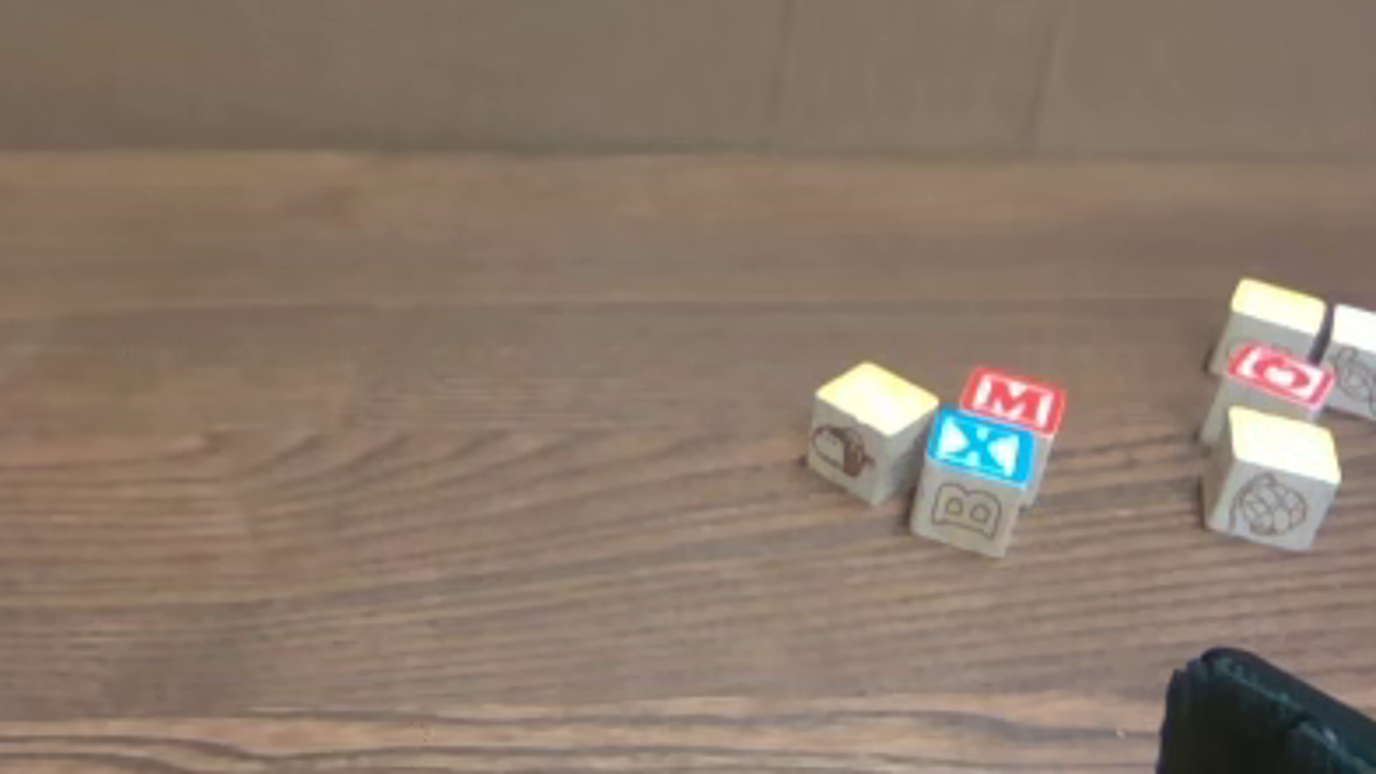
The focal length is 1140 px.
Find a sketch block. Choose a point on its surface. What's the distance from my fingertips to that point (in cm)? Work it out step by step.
Where the fingertips would meet: pixel (549, 710), depth ~ 9.5 cm
Sketch block: pixel (873, 408), depth ~ 37.0 cm
Ahead = object depth - fingertip depth = 37.0 - 9.5 = 27.5 cm
Right of the fingertips ~ 10.2 cm
Down from the fingertips ~ -0.1 cm
Total distance = sqrt(ahead**2 + right**2 + down**2) = sqrt(27.5**2 + 10.2**2 + (-0.1)**2) = 29.3 cm
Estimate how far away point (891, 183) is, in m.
0.59
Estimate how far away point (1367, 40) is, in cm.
61.6
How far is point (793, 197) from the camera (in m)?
0.58
